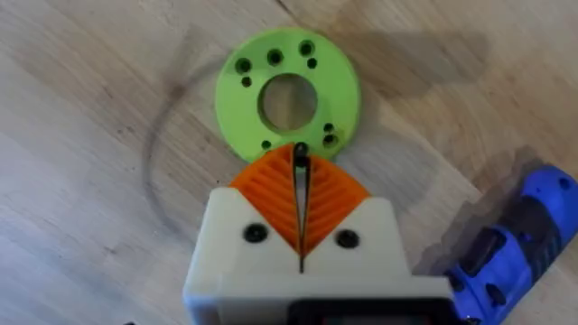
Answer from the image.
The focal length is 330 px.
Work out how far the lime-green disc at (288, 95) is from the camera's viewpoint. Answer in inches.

The lime-green disc at (288, 95) sits about 8.5 in away.

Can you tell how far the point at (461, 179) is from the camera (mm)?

It's roughly 242 mm from the lens.

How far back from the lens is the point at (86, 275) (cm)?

The point at (86, 275) sits about 24.8 cm away.

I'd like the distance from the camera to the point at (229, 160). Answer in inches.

Looks like 9.1 in.

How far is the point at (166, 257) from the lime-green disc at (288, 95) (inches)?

Approximately 5.9 in.

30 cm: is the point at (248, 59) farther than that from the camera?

no

